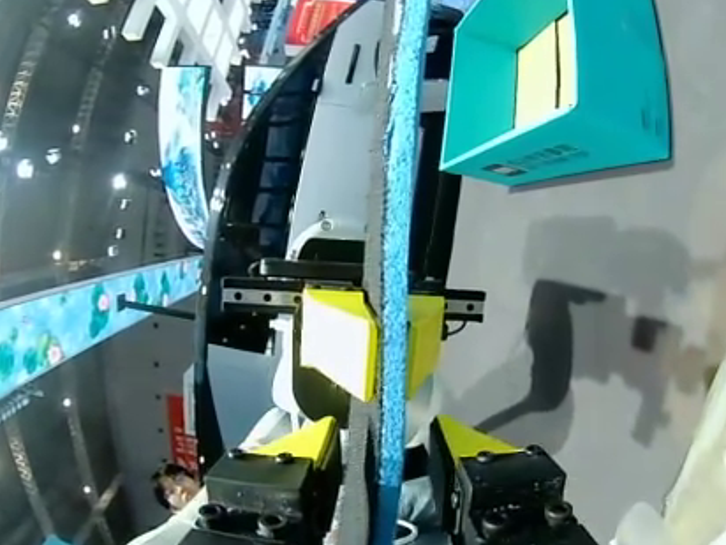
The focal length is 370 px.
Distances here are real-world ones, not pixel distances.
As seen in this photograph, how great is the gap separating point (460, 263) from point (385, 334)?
2.570 feet

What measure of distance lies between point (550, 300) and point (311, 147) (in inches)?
88.33

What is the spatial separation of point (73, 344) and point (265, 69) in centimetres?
605.7

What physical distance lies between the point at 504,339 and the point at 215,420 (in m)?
2.626

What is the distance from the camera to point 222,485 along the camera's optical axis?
71 millimetres

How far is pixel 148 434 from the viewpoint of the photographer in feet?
20.552

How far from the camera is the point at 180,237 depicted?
680.0 centimetres

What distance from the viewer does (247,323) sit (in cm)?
262.1

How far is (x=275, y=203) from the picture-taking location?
264.0 cm

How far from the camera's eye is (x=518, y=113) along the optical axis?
23.66 inches

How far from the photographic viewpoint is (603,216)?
382mm

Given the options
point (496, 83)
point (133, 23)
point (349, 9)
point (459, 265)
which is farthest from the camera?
point (133, 23)

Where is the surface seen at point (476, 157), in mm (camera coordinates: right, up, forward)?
(154, 159, 481)

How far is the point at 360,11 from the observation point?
235.9 centimetres

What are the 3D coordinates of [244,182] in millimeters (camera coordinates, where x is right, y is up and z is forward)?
(-854, 645, 2538)

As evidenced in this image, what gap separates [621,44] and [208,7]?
8.351m

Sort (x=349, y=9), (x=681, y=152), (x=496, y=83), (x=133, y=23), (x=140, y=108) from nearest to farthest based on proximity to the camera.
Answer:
(x=681, y=152) → (x=496, y=83) → (x=349, y=9) → (x=133, y=23) → (x=140, y=108)

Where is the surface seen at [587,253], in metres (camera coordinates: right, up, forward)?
(0.280, 0.027, 0.408)

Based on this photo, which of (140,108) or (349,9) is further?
(140,108)

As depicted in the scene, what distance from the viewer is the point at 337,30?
7.732 ft

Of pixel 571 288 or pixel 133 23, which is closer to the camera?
pixel 571 288

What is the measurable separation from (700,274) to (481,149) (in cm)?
30.0

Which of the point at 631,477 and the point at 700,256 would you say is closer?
the point at 700,256
